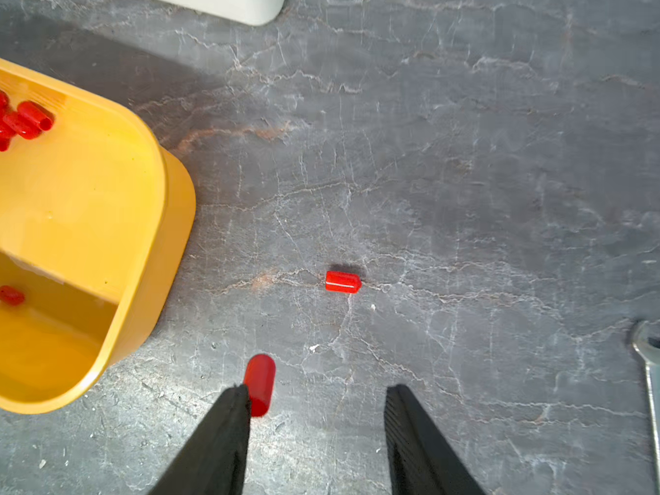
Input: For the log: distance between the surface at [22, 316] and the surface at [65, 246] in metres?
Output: 0.055 m
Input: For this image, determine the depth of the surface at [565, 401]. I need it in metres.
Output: 0.220 m
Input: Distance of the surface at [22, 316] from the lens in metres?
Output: 0.233 m
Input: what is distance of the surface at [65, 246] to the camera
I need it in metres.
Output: 0.238 m
